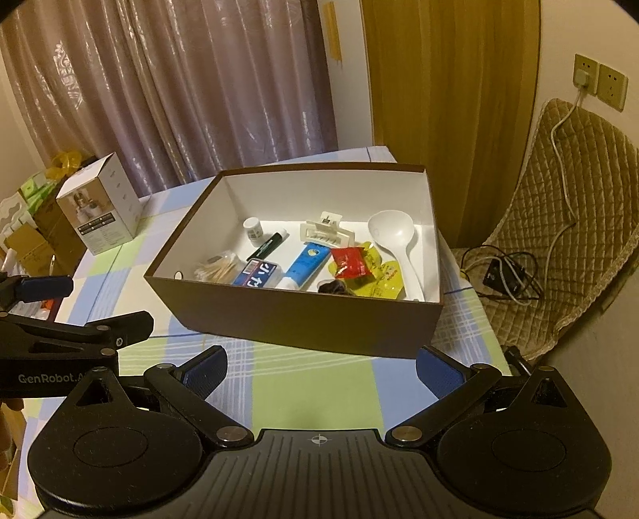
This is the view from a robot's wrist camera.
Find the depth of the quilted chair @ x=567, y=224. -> 533 mm
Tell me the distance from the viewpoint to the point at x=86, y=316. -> 460 mm
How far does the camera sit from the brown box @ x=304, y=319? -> 311 mm
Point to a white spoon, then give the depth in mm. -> x=393, y=236, 456 mm
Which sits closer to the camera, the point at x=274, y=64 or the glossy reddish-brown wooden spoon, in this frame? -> I can't spot any glossy reddish-brown wooden spoon.
